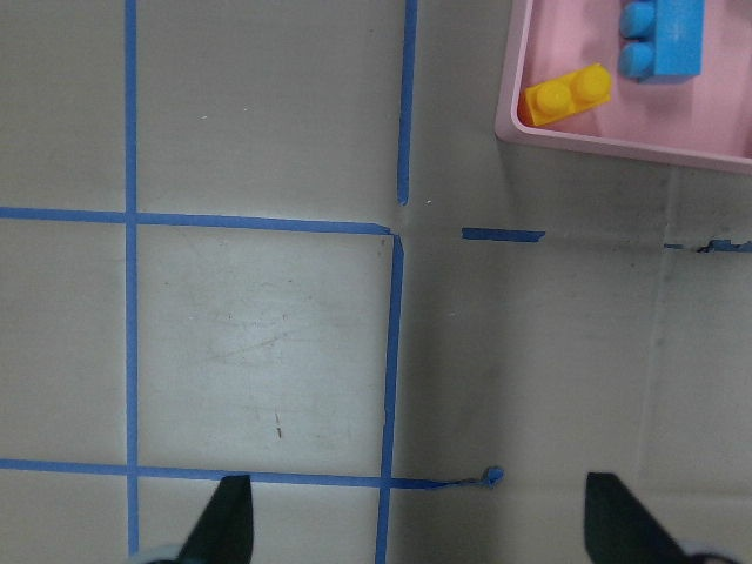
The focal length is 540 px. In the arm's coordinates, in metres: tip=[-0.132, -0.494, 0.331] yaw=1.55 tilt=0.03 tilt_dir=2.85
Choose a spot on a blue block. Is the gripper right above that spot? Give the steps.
Blue block: pixel (664, 55)
Spot straight below the gripper: (392, 316)
Offset right in the picture ≈ 0.220 m
Offset up in the picture ≈ 0.211 m
Picture right, in the arm's axes = (cos(yaw), sin(yaw)) = (cos(1.55), sin(1.55)) = (0.021, 1.000)
Picture up, in the arm's axes = (-sin(yaw), cos(yaw)) = (-1.000, 0.021)
Move = offset right · picture right + offset up · picture up = 0.220 · (0.021, 1.000) + 0.211 · (-1.000, 0.021) = (-0.206, 0.224) m
Target = tip + move = (-0.132, -0.494) + (-0.206, 0.224) = (-0.338, -0.270) m
Length of the move = √((-0.206)² + 0.224²) = 0.304 m
Lined up (within 0.02 m)? 0.304 ≥ 0.02, so no
